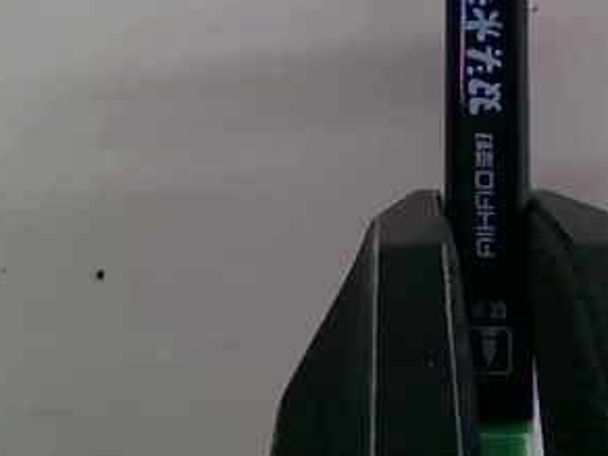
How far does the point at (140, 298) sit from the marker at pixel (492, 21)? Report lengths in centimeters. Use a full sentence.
The actual distance between the marker at pixel (492, 21) and the point at (140, 298) is close to 9.1 centimetres.
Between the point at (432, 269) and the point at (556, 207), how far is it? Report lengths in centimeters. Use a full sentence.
Measured point to point, the point at (556, 207) and the point at (432, 269) are 2.1 centimetres apart.
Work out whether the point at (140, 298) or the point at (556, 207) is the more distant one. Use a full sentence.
Of the point at (140, 298) and the point at (556, 207), the one farther from the camera is the point at (140, 298).
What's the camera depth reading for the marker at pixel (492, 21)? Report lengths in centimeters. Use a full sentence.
The image puts the marker at pixel (492, 21) at a depth of 9.2 centimetres.
